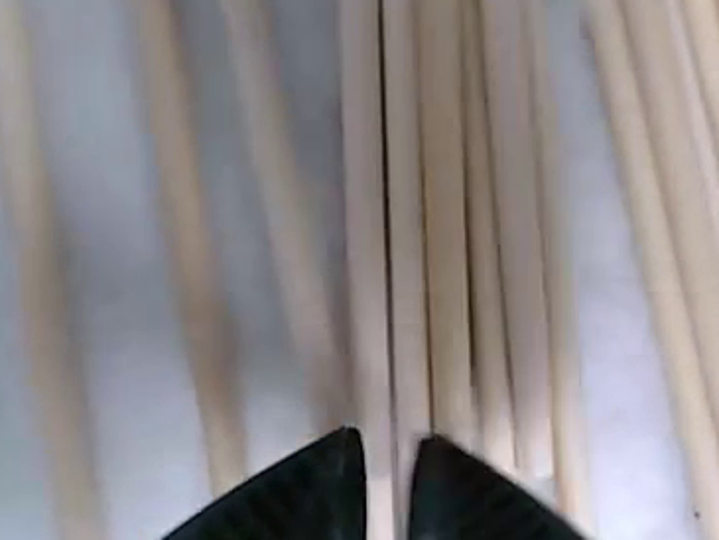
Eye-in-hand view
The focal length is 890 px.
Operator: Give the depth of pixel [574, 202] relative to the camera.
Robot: That's 0.130m.
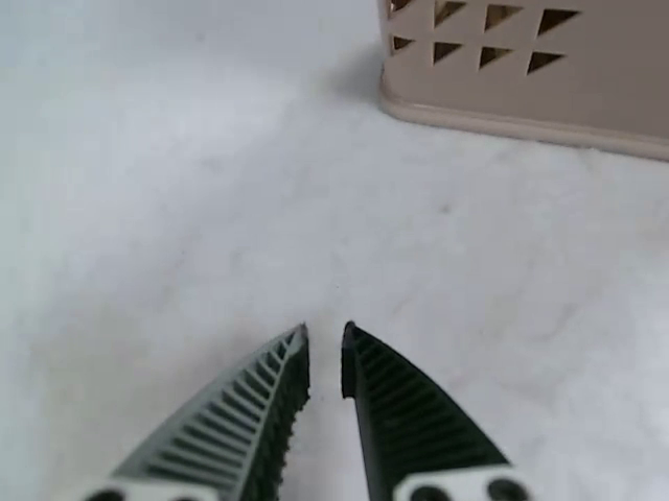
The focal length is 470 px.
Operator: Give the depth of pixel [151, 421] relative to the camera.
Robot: That's 0.162m.
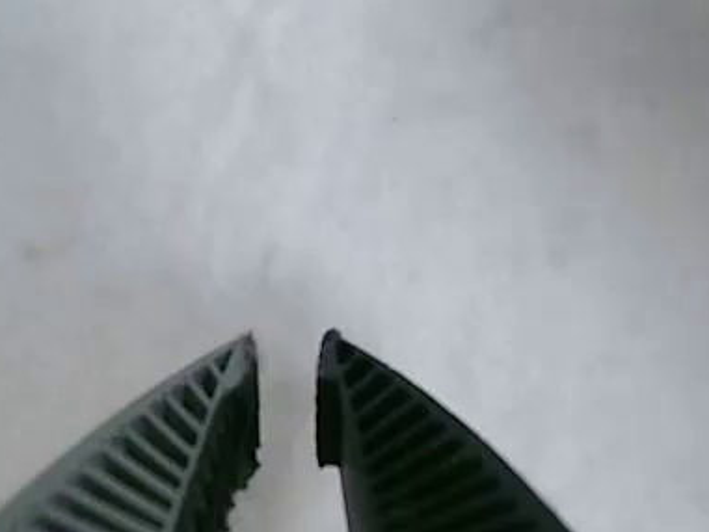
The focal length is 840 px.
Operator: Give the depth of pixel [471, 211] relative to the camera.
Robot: That's 0.156m.
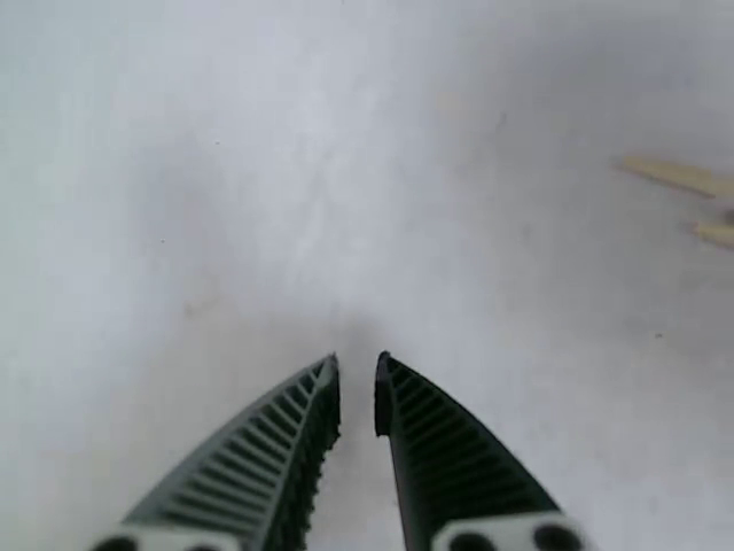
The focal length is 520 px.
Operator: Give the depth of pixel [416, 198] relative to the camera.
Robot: That's 0.165m.
